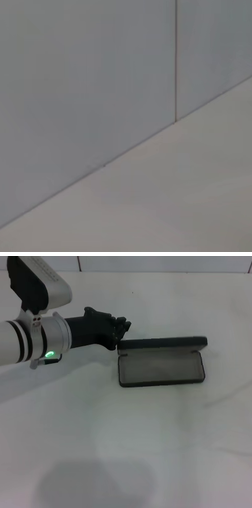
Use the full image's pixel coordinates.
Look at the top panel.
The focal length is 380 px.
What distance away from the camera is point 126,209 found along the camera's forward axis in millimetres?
363

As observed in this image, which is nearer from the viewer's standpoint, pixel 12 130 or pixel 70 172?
pixel 12 130

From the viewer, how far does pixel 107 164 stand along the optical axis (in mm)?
437

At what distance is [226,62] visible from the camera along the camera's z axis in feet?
1.949

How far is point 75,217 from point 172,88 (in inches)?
8.81

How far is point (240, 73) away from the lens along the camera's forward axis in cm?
64.3

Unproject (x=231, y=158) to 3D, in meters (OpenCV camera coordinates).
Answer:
(0.124, 0.038, 0.438)

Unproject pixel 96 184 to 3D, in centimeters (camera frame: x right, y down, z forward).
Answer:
(-3.2, 6.3, 40.3)

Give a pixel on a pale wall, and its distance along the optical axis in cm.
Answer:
(68,67), 35.6 cm

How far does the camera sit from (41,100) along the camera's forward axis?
1.124 ft

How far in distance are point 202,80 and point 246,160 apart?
165 mm

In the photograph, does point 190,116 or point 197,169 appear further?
point 190,116

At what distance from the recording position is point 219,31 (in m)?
0.552

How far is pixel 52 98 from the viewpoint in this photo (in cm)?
35.1

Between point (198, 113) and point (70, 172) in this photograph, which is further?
point (198, 113)

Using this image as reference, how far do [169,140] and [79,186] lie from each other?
0.141 metres

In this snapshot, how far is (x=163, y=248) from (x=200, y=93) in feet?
0.976

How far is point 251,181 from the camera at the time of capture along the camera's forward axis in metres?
0.393
